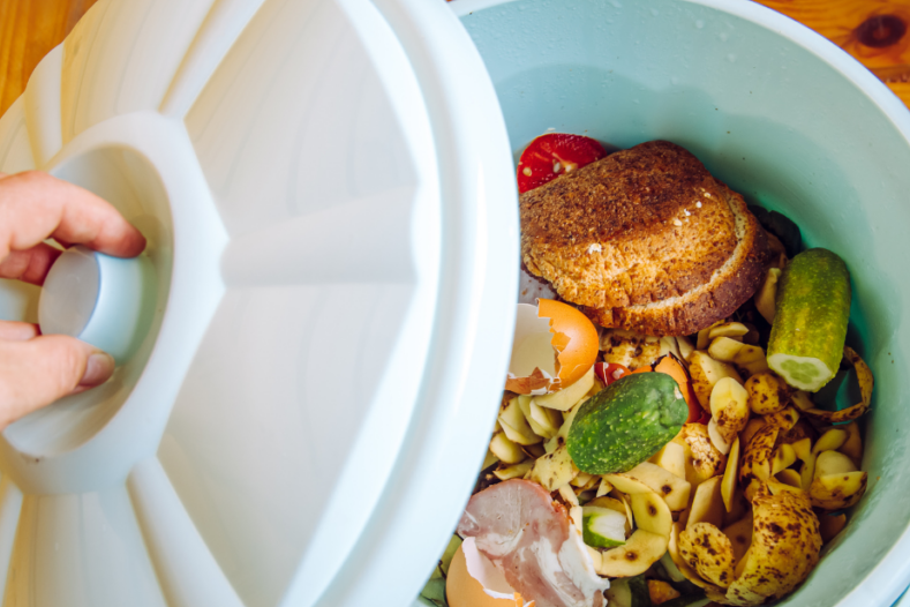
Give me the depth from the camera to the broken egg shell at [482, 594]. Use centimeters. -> around 31.5 cm
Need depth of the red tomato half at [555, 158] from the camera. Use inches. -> around 15.8 in
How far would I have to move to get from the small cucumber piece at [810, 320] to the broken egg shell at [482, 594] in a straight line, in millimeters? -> around 164 mm
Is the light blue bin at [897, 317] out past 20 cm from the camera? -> yes
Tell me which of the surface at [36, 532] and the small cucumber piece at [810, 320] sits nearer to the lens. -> the surface at [36, 532]
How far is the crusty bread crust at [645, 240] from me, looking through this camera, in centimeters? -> around 35.0 cm
